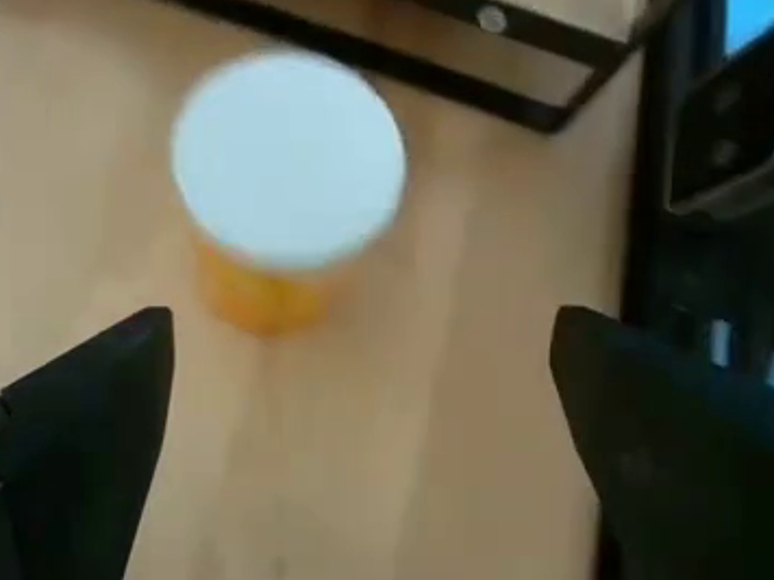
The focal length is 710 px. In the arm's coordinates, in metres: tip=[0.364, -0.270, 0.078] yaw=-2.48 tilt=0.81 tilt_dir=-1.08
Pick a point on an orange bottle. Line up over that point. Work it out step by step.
Orange bottle: pixel (288, 198)
Going straight down, the gripper lands at: (282, 430)
Error right in the picture ≈ -0.010 m
Error up in the picture ≈ 0.032 m
Picture right, in the arm's axes = (cos(yaw), sin(yaw)) = (cos(-2.48), sin(-2.48)) = (-0.789, -0.614)
Picture up, in the arm's axes = (-sin(yaw), cos(yaw)) = (0.614, -0.789)
Move = error right × picture right + error up × picture up = -0.010 × (-0.789, -0.614) + 0.032 × (0.614, -0.789) = (0.028, -0.019) m
Goal = tip + move = (0.364, -0.270) + (0.028, -0.019) = (0.392, -0.289) m
Distance to move = √(0.028² + (-0.019)²) = 0.034 m
Lined up already (within 0.02 m)? 0.034 ≥ 0.02, so no
